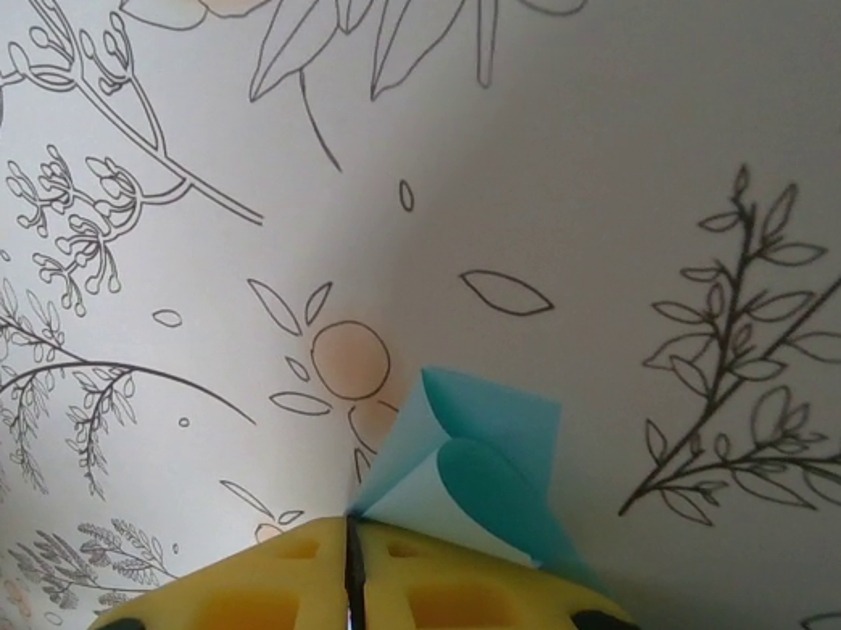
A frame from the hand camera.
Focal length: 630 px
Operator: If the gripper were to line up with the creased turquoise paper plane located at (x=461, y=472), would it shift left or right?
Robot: Compared with the jaws, the creased turquoise paper plane located at (x=461, y=472) is off to the right.
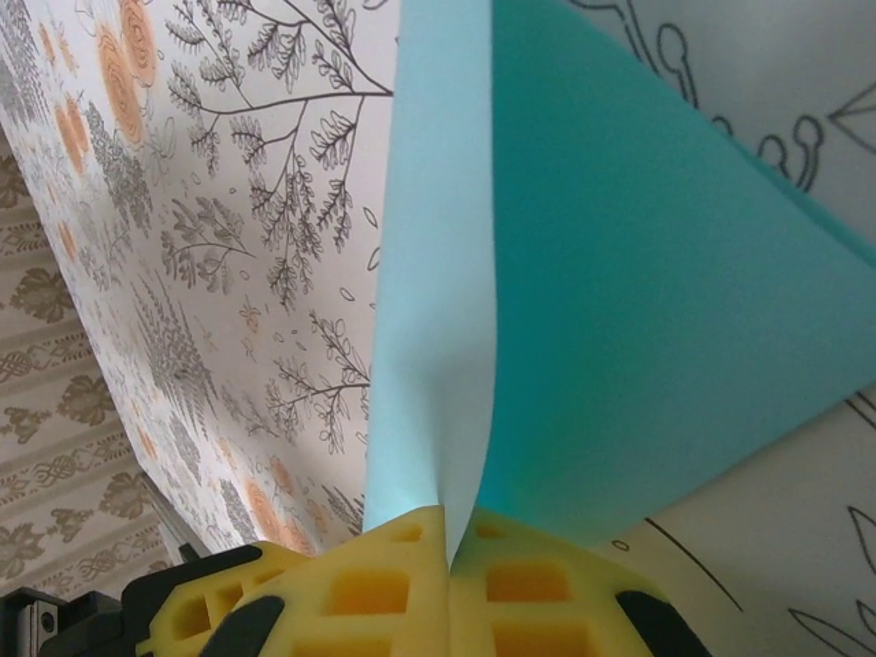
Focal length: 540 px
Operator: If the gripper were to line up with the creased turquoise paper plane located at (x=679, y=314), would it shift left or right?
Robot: Compared with the jaws, the creased turquoise paper plane located at (x=679, y=314) is off to the right.
